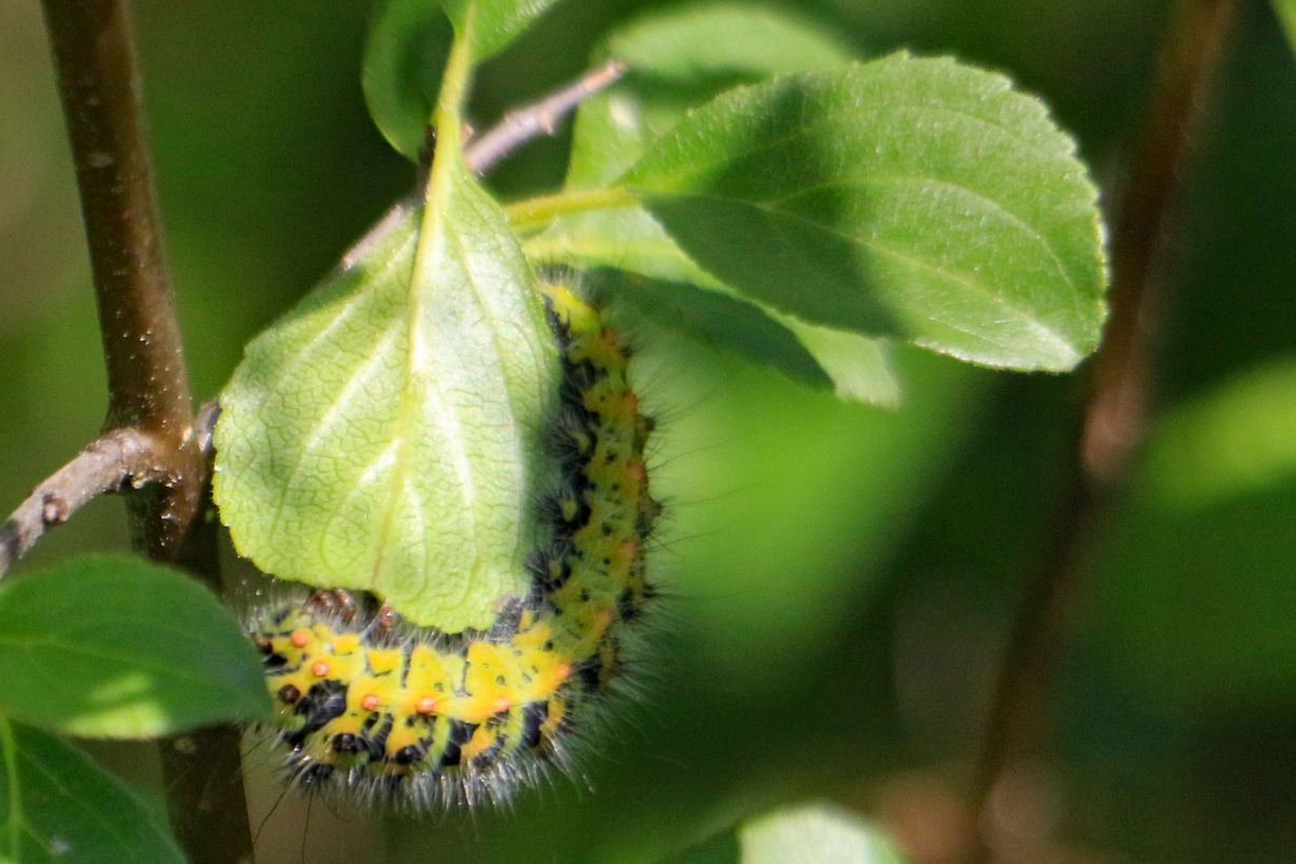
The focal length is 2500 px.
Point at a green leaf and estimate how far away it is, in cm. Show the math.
Pixel: (401, 418)
Edges: (347, 585), (459, 154)
Span in the image = √((459 - 347)² + (585 - 154)²) = 445 px
True span ≈ 2.8 cm
Depth = focal length × true span / span in the image = 2500 × 2.8 / 445 = 15.7 cm
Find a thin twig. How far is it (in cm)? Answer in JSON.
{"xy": [13, 543], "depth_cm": 15.4}
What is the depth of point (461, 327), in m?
0.158
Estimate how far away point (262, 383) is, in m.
0.161
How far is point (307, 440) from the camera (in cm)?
15.9
